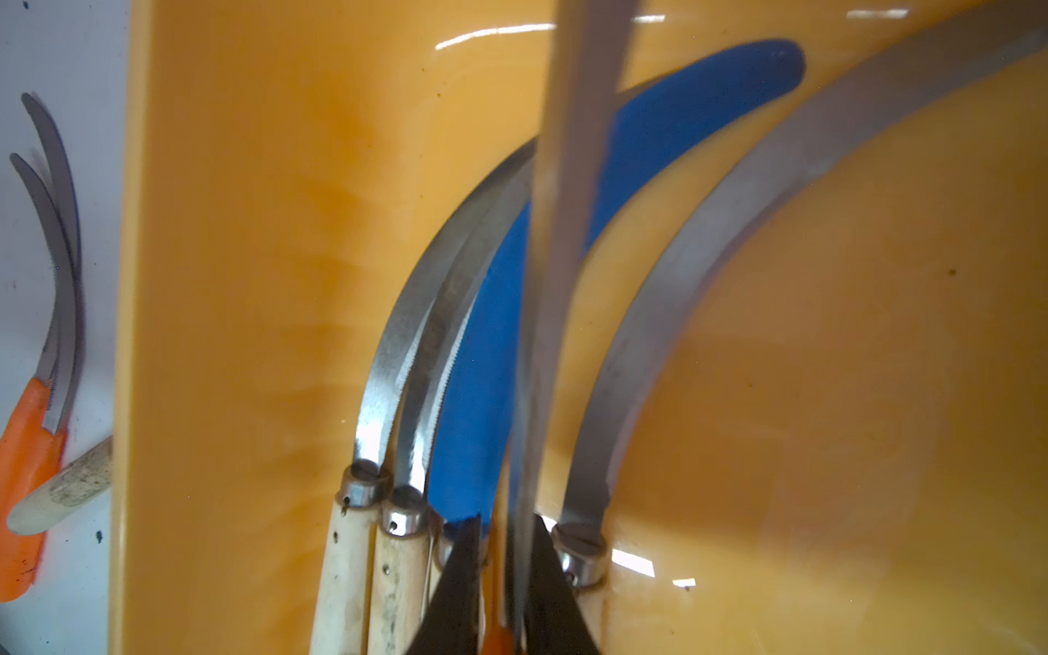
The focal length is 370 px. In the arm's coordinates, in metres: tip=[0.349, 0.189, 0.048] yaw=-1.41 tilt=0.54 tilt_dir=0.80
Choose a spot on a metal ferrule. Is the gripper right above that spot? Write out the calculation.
Metal ferrule: pixel (580, 544)
Going straight down, the gripper lands at: (539, 486)
Gap right in the image ≈ 0.016 m
Gap up in the image ≈ -0.010 m
Image right, in the arm's axes = (cos(yaw), sin(yaw)) = (cos(-1.41), sin(-1.41)) = (0.160, -0.987)
Image up, in the arm's axes = (-sin(yaw), cos(yaw)) = (0.987, 0.160)
Move = gap right × image right + gap up × image up = 0.016 × (0.160, -0.987) + (-0.010) × (0.987, 0.160) = (-0.007, -0.017) m
New position = tip + move = (0.349, 0.189) + (-0.007, -0.017) = (0.342, 0.172) m
Distance to move = √((-0.007)² + (-0.017)²) = 0.018 m
Lined up (within 0.02 m)? 0.018 < 0.02, so yes
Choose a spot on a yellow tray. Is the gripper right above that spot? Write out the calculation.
Yellow tray: pixel (849, 401)
Going straight down, the gripper lands at: (539, 486)
Gap right in the image ≈ 0.083 m
Gap up in the image ≈ 0.033 m
Image right, in the arm's axes = (cos(yaw), sin(yaw)) = (cos(-1.41), sin(-1.41)) = (0.160, -0.987)
Image up, in the arm's axes = (-sin(yaw), cos(yaw)) = (0.987, 0.160)
Move = gap right × image right + gap up × image up = 0.083 × (0.160, -0.987) + 0.033 × (0.987, 0.160) = (0.046, -0.077) m
New position = tip + move = (0.349, 0.189) + (0.046, -0.077) = (0.395, 0.112) m
Distance to move = √(0.046² + (-0.077)²) = 0.090 m
Lined up (within 0.02 m)? 0.090 ≥ 0.02, so no
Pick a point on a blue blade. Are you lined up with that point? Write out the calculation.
Blue blade: pixel (726, 85)
Going straight down, the gripper lands at: (539, 486)
Gap right in the image ≈ 0.051 m
Gap up in the image ≈ 0.111 m
Image right, in the arm's axes = (cos(yaw), sin(yaw)) = (cos(-1.41), sin(-1.41)) = (0.160, -0.987)
Image up, in the arm's axes = (-sin(yaw), cos(yaw)) = (0.987, 0.160)
Move = gap right × image right + gap up × image up = 0.051 × (0.160, -0.987) + 0.111 × (0.987, 0.160) = (0.118, -0.033) m
New position = tip + move = (0.349, 0.189) + (0.118, -0.033) = (0.467, 0.156) m
Distance to move = √(0.118² + (-0.033)²) = 0.123 m
Lined up (within 0.02 m)? 0.123 ≥ 0.02, so no
